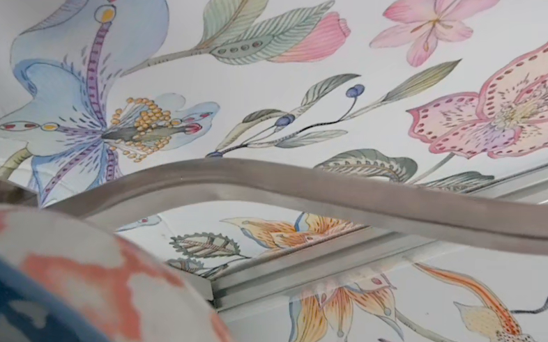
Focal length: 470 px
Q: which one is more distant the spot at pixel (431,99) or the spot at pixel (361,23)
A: spot at pixel (431,99)
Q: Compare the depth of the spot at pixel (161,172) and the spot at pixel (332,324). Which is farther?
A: spot at pixel (332,324)
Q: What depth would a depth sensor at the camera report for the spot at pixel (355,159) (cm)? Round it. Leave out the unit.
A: 37
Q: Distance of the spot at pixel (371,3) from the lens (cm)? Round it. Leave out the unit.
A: 23
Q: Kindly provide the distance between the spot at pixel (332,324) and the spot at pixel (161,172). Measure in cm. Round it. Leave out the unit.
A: 39
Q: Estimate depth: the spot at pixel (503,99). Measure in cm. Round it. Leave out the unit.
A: 34
